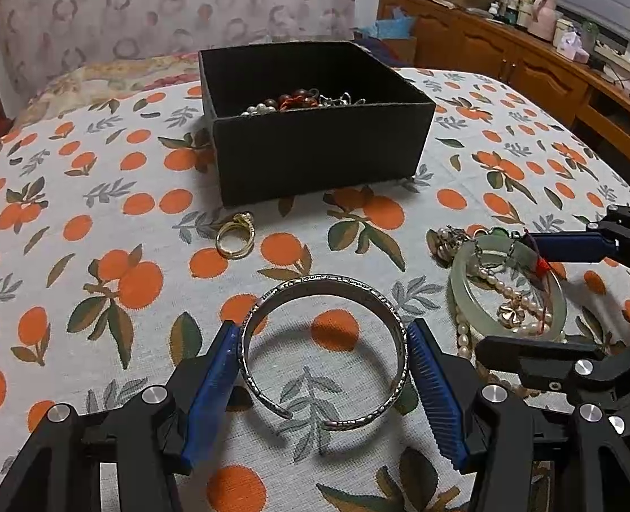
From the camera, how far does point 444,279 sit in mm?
172

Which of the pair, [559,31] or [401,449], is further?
[559,31]

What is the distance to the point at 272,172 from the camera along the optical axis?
18.3 cm

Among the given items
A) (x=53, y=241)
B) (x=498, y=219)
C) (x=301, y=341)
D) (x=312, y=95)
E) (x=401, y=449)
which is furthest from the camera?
(x=312, y=95)

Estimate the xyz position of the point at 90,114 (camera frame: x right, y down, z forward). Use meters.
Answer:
(-0.220, -0.134, 0.266)

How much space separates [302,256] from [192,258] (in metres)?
0.056

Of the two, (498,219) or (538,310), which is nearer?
(538,310)

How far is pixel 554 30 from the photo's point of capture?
1097 mm

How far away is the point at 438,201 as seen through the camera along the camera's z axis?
0.213m

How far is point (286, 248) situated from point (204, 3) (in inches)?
79.45

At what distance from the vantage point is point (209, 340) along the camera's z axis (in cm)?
14.1

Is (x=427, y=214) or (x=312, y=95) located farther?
(x=312, y=95)

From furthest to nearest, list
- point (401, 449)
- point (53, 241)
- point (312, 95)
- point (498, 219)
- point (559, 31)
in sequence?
point (559, 31) → point (312, 95) → point (498, 219) → point (53, 241) → point (401, 449)

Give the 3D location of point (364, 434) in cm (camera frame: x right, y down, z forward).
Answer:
(1.9, 6.9, 12.1)

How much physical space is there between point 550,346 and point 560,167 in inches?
9.90

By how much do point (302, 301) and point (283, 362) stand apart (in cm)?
3.2

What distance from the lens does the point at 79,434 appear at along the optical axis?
0.063 meters

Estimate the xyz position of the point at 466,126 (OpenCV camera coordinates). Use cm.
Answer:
(14.4, -12.3, 29.3)

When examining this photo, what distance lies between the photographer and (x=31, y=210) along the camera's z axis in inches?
7.11

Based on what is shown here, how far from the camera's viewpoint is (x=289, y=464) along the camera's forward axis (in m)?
0.111

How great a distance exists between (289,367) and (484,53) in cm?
170.8

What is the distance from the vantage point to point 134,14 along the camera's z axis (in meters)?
1.372

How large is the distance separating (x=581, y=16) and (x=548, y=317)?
1.951 meters
